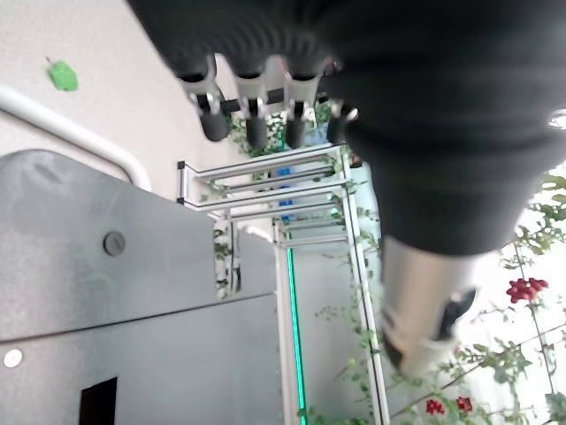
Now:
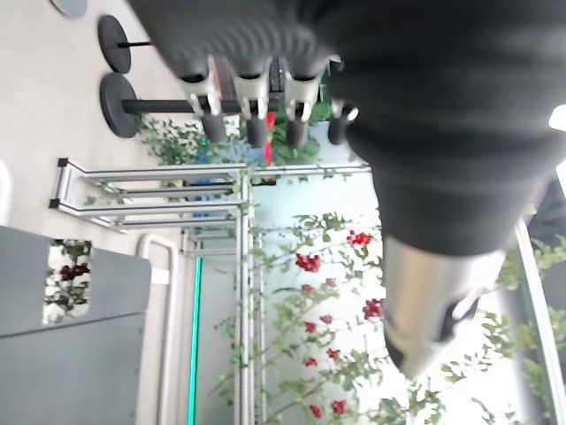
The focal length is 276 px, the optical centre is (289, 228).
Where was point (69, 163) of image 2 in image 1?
[186, 165]
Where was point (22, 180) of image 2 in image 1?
[154, 182]
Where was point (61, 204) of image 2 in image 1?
[185, 201]
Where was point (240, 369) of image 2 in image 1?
[372, 354]
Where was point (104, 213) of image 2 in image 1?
[216, 208]
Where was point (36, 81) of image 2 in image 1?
[153, 94]
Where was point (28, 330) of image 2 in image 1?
[206, 303]
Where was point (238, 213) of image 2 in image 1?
[343, 193]
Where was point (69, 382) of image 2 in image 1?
[236, 355]
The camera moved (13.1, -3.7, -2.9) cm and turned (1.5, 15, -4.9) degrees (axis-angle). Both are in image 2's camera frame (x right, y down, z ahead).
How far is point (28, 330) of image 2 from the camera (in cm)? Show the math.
Match in image 1: (206, 303)
Lens distortion: small
Corrected for the turn = (206, 303) rotated by (-1.5, -15, 4.9) degrees = (110, 309)
Parallax in x = 110 - 28 = 82 px
Pixels from centre = 110 - 289 = -179 px
Depth = (focal length * move right - pixels from centre * move ahead) / parallax = (276 * 13.1 - (-179) * (-2.9)) / 82 = (3615.6 - 519.1) / 82 = 3096.5 / 82 = 37.8 cm
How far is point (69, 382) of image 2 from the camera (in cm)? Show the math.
Match in image 1: (236, 355)
Lens distortion: small
Corrected for the turn = (236, 355) rotated by (-1.5, -15, 4.9) degrees = (141, 368)
Parallax in x = 141 - 69 = 72 px
Pixels from centre = 141 - 289 = -148 px
Depth = (focal length * move right - pixels from centre * move ahead) / parallax = (276 * 13.1 - (-148) * (-2.9)) / 72 = (3615.6 - 429.2) / 72 = 3186.4 / 72 = 44.3 cm
